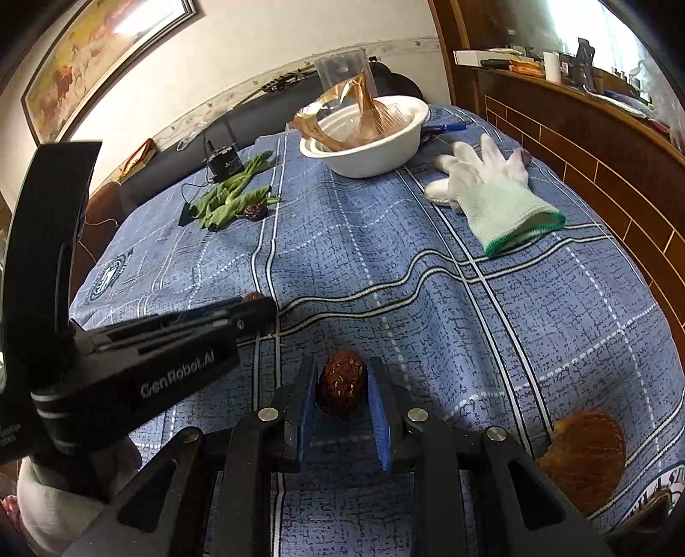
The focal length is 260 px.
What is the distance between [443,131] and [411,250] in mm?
254

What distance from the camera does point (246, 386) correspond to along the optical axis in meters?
0.145

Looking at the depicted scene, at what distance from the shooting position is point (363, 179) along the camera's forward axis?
0.257m

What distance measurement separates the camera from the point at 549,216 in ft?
0.426

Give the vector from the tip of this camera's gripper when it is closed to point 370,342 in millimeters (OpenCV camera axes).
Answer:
(17, -11, 13)

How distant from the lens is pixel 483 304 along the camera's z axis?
135 mm

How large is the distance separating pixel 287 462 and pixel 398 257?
141 millimetres

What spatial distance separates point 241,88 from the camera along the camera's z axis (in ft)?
3.372

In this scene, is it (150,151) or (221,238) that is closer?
(221,238)

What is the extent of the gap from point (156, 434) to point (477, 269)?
0.817 ft

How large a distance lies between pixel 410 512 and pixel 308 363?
8.4 centimetres

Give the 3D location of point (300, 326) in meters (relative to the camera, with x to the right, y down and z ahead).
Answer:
(-0.023, 0.019, 0.160)

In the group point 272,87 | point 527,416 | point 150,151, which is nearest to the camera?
point 527,416

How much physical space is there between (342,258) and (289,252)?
5.5 centimetres

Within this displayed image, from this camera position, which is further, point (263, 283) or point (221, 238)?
point (221, 238)

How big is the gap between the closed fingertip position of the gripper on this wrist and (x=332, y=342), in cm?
2.2

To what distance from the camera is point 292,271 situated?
193 millimetres

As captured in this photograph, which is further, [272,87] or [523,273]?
[272,87]

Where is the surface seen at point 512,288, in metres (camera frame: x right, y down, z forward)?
(0.106, -0.005, 0.135)

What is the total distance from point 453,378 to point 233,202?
0.292 metres

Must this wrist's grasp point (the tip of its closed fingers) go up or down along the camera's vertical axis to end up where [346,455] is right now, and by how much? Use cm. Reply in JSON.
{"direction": "down", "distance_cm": 3.8}

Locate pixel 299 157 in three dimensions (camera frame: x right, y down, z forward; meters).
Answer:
(-0.061, -0.218, 0.371)

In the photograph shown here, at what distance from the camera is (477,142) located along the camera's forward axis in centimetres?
24.6

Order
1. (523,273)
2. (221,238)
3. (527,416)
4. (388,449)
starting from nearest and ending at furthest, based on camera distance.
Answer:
(388,449) < (527,416) < (523,273) < (221,238)

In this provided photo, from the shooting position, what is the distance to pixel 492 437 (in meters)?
0.063

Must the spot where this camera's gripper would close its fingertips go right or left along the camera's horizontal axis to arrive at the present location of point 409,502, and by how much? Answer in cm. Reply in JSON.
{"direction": "right", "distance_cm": 3.0}

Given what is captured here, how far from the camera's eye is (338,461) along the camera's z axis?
106 mm
